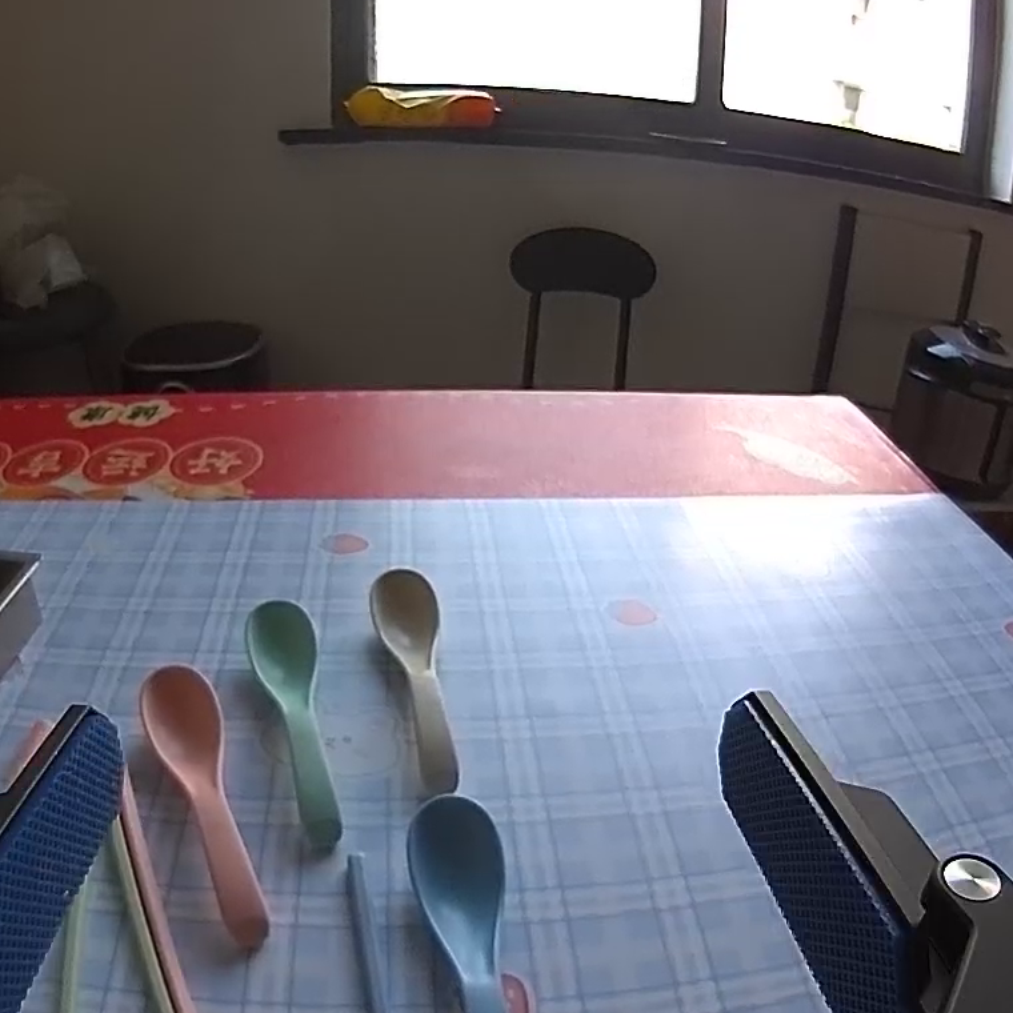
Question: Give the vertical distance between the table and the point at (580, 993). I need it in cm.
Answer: 0.0 cm

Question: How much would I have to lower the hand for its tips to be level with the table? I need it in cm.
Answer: 17.9 cm

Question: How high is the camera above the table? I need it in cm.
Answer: 27.4 cm

